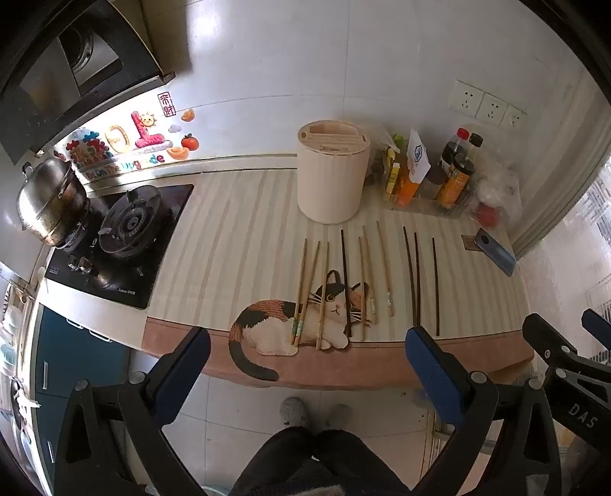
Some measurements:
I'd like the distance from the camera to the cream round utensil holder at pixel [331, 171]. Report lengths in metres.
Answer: 0.465 metres
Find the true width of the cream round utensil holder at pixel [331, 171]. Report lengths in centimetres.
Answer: 15.9 centimetres
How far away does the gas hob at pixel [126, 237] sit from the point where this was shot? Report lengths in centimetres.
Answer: 57.5 centimetres
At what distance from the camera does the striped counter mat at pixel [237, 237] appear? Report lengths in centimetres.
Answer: 60.1 centimetres
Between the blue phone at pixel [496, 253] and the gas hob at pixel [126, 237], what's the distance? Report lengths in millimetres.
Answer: 1162 millimetres
